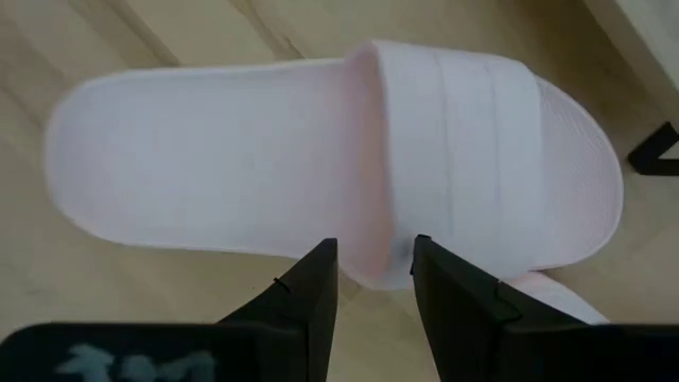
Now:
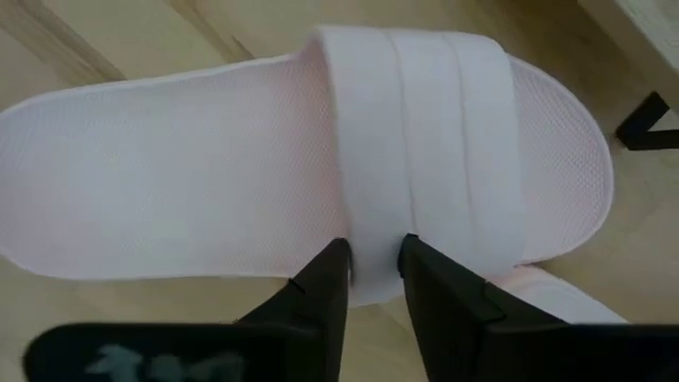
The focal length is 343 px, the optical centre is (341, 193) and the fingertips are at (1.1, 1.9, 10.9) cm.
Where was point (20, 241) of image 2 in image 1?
[82, 202]
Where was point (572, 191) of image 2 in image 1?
[584, 207]
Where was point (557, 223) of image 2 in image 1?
[567, 234]
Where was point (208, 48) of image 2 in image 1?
[261, 45]
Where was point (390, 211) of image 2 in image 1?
[431, 210]
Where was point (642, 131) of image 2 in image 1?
[653, 157]
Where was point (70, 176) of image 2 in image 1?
[130, 149]
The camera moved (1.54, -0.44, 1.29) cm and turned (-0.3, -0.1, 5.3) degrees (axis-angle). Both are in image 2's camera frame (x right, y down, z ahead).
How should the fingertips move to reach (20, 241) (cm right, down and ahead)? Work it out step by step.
Match in image 1: (82, 202)
Lens distortion: small
With the camera's turn undone = (82, 202) rotated by (0.3, 0.1, -5.3) degrees = (85, 224)
Disparity in x = 85 − 20 = 65 px
Pixels from centre = 85 − 341 = -256 px
Depth = (focal length × move right − pixels from centre × move ahead) / disparity = (343 × 1.54 − (-256) × 1.29) / 65 = (528.22 − (-330.24)) / 65 = 858.46 / 65 = 13.2 cm
Right of the camera ≈ -12.5 cm
Down from the camera ≈ 1.9 cm
Offset = (right, down, depth) − fingertips = (-12.5, 1.9, 13.2) − (1.1, 1.9, 10.9) = (-13.6, 0.0, 2.3) cm
Between the fingers? no
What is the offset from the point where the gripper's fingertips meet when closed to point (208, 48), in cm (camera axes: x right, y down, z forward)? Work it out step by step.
Match in image 1: (261, 45)
Lens distortion: small
With the camera's turn undone = (261, 45) rotated by (0.3, 0.1, -5.3) degrees = (248, 51)
Disparity in x = 248 − 208 = 40 px
Pixels from centre = 248 − 341 = -93 px
Depth = (focal length × move right − pixels from centre × move ahead) / disparity = (343 × 1.54 − (-93) × 1.29) / 40 = (528.22 − (-119.97)) / 40 = 648.19 / 40 = 16.2 cm
Right of the camera = (x − centre x) × depth / focal length = (208 − 341) × 16.2 / 343 = -6.3 cm
Down from the camera = (y − centre y) × depth / focal length = (48 − 193) × 16.2 / 343 = -6.8 cm
Offset = (right, down, depth) − fingertips = (-6.3, -6.8, 16.2) − (1.1, 1.9, 10.9) = (-7.4, -8.7, 5.3) cm
Between the fingers? no
